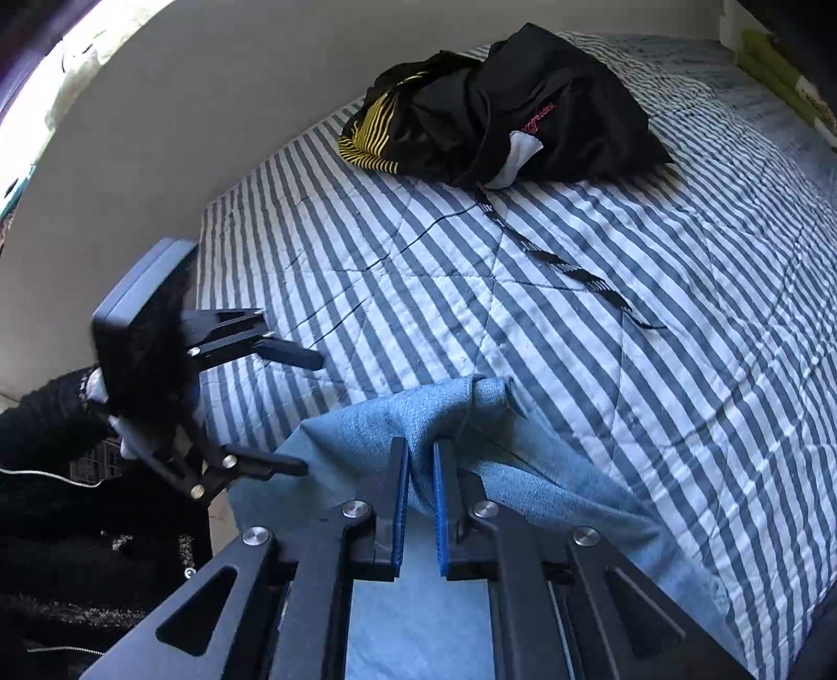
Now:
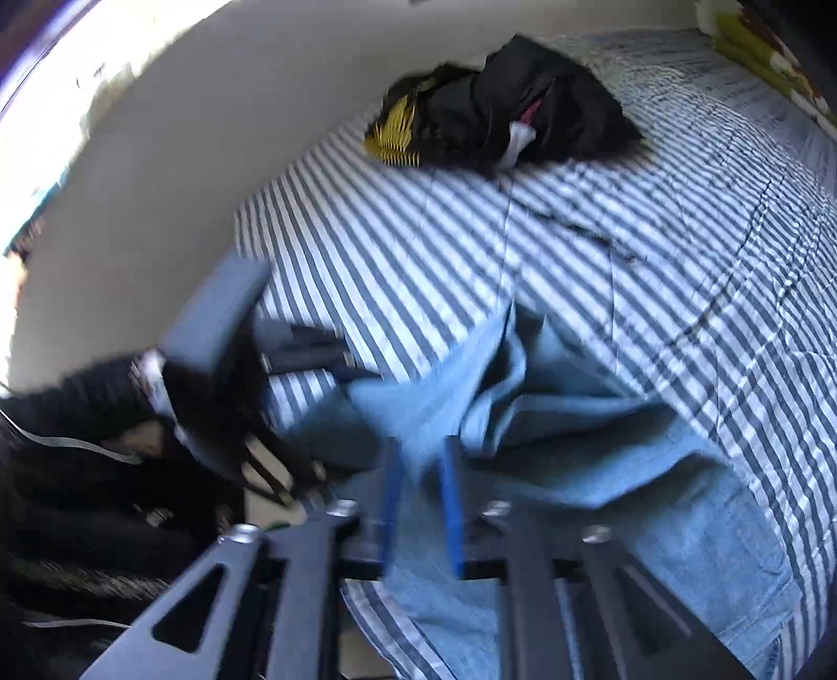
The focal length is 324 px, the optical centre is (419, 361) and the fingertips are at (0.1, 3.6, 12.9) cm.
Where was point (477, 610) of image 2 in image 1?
out of view
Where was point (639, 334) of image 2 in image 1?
[644, 429]
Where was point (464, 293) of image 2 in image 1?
[435, 356]
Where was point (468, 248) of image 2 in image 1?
[446, 293]
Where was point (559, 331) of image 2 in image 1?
[548, 422]
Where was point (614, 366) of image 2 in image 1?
[608, 469]
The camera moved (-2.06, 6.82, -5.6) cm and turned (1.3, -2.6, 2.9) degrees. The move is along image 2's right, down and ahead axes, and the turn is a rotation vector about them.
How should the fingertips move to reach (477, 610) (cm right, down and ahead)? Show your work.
Match in image 1: out of view, so can't triangulate
Estimated depth: about 19.1 cm
Right of the camera: about 4.4 cm
Down from the camera: about 19.1 cm
From the fingertips = (right, down, depth) - fingertips = (4.4, 19.1, 19.1) - (0.1, 3.6, 12.9) = (4.3, 15.5, 6.2) cm
If I closed now, would that point be between the fingertips? no
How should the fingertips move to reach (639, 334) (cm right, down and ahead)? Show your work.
Match in image 1: (644, 429)
Lens distortion: too large to triangulate
Estimated depth: about 23.2 cm
Right of the camera: about 19.0 cm
Down from the camera: about -2.4 cm
From the fingertips = (right, down, depth) - fingertips = (19.0, -2.4, 23.2) - (0.1, 3.6, 12.9) = (18.9, -6.0, 10.3) cm
If I closed now, would that point be between the fingertips? no
